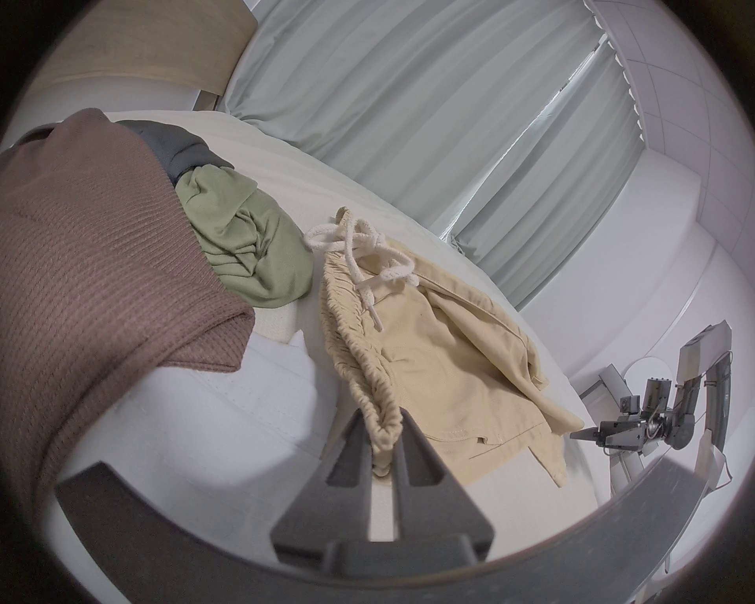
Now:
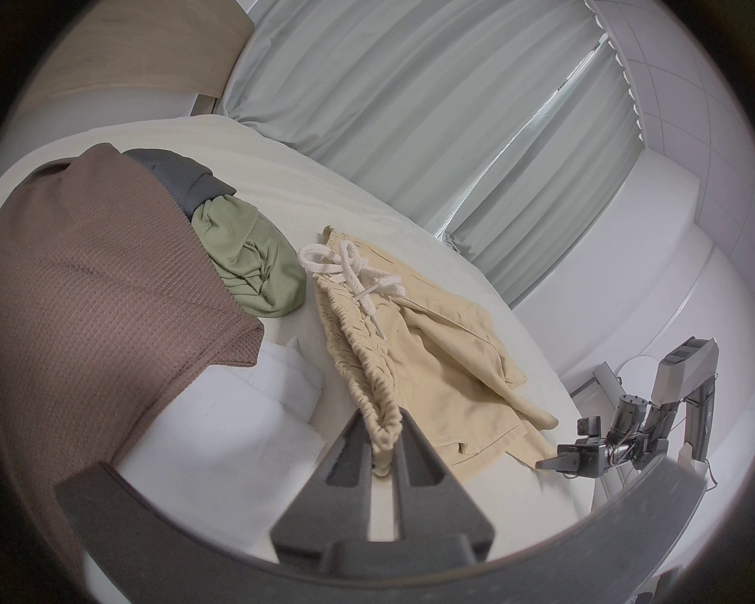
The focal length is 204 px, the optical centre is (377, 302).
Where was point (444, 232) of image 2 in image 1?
[449, 233]
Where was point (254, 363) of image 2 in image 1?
[236, 367]
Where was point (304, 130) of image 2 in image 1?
[307, 129]
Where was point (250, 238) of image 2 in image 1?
[245, 206]
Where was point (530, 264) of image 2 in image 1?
[535, 266]
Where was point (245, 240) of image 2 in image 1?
[238, 208]
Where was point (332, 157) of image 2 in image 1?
[335, 156]
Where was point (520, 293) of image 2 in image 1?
[525, 296]
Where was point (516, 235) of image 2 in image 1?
[521, 237]
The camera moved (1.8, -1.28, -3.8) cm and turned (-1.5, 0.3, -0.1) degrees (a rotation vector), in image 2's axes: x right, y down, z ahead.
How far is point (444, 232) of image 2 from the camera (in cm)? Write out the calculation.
Match in image 1: (449, 233)
Lens distortion: small
Without the rotation = (449, 233) rotated by (1.5, -0.3, 0.1) degrees = (449, 227)
Shift in x = 449 - 444 = 5 px, too small to triangulate
Depth: about 130.3 cm
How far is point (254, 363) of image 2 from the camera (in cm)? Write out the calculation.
Match in image 1: (236, 367)
Lens distortion: too large to triangulate
Depth: about 10.1 cm
